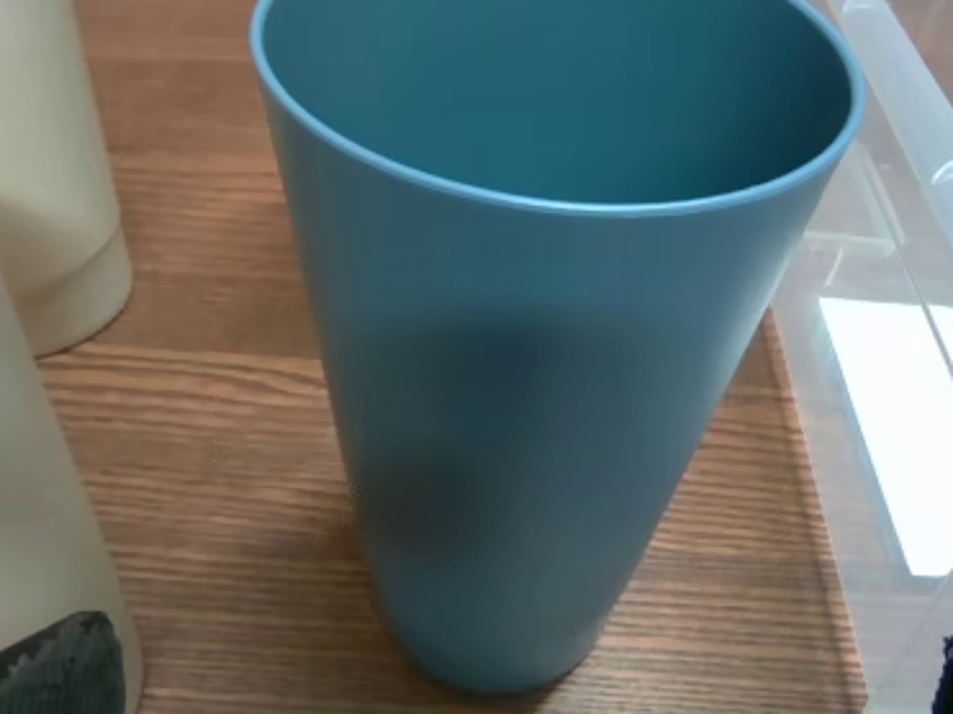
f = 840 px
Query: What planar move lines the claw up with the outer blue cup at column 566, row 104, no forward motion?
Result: 0.3in right and 1.8in up.
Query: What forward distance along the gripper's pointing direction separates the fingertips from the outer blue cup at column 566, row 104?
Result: Around 4.2in forward.
